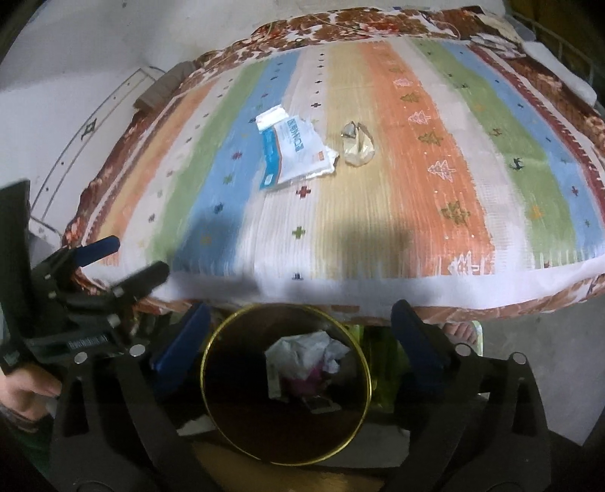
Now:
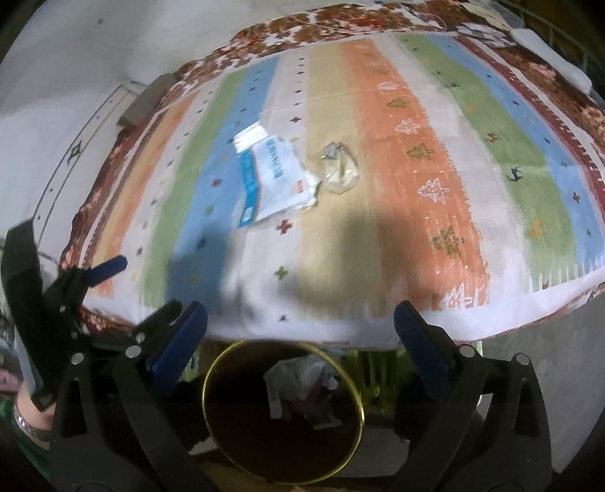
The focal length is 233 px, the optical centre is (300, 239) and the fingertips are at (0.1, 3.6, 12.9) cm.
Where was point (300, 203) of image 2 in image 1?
[321, 169]
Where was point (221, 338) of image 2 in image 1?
[229, 303]
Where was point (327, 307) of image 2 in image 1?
[341, 267]
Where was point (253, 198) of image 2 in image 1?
[274, 167]
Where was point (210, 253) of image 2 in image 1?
[226, 217]
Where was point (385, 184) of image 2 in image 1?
[398, 161]
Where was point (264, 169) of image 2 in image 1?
[285, 143]
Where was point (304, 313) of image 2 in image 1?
[318, 271]
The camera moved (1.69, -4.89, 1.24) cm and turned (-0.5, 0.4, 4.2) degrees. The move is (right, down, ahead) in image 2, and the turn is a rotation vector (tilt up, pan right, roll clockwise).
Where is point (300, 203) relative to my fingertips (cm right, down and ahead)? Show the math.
Same point in image 1: (321, 169)
Lens distortion: too large to triangulate
Estimated depth: about 27.0 cm
Right of the camera = (x - centre x) * depth / focal length = (300 - 300) * 27.0 / 233 = 0.0 cm
Down from the camera = (y - centre y) * depth / focal length = (203 - 239) * 27.0 / 233 = -4.2 cm
Offset = (right, down, depth) - fingertips = (0.0, -4.2, 27.0) - (0.1, 3.6, 12.9) = (-0.1, -7.8, 14.1) cm
Between the fingers? no
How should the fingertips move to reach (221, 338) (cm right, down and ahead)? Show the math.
Same point in image 1: (229, 303)
Lens distortion: too large to triangulate
Estimated depth: about 31.4 cm
Right of the camera: about -11.9 cm
Down from the camera: about 14.9 cm
Offset = (right, down, depth) - fingertips = (-11.9, 14.9, 31.4) - (0.1, 3.6, 12.9) = (-12.0, 11.3, 18.5) cm
Between the fingers? no
